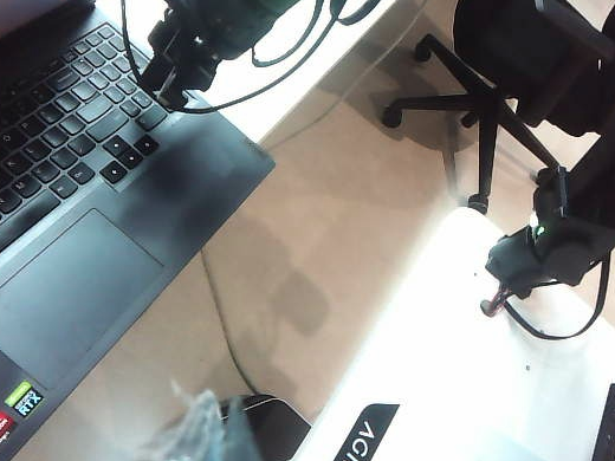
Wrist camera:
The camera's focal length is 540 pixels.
Which horizontal direction in the frame leads the black label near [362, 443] to the large smooth touchpad?
1. left 2. right

1

With the gripper fingers opening to 5 inches, is the large smooth touchpad too wide to fit between them?
1. Yes 2. No

2

Looking from the black label in the image, is the large smooth touchpad up or down?
1. down 2. up

2

